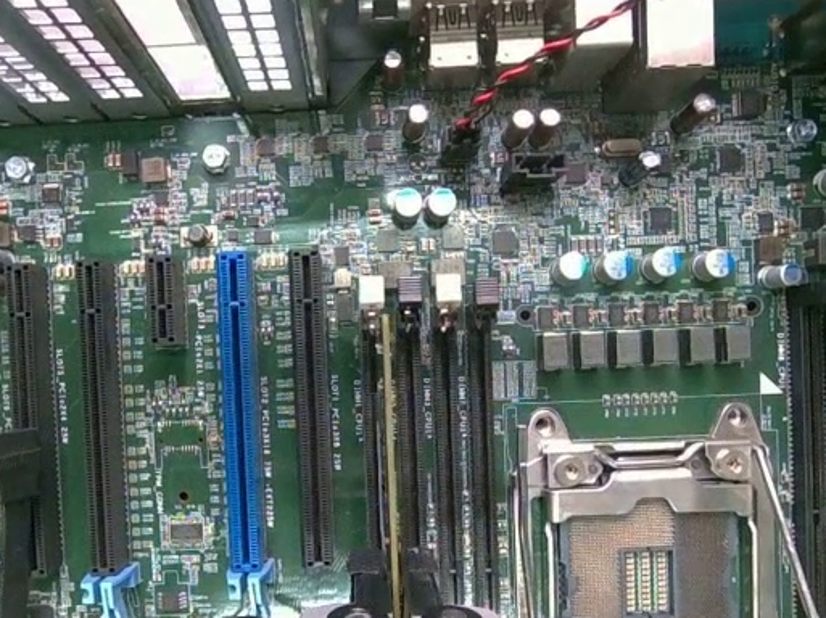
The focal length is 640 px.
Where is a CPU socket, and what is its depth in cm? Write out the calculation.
Pixel: (649, 572)
Edge pixels: (517, 551), (776, 547)
Apparent size = sqrt((776 - 517)^2 + (551 - 547)^2) = 259 px
True size ≈ 7.6 cm
Depth = focal length * true size / apparent size = 640 * 7.6 / 259 = 18.8 cm
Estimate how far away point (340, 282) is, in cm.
18.6
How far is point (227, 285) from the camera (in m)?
0.18
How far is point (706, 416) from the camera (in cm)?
18.5
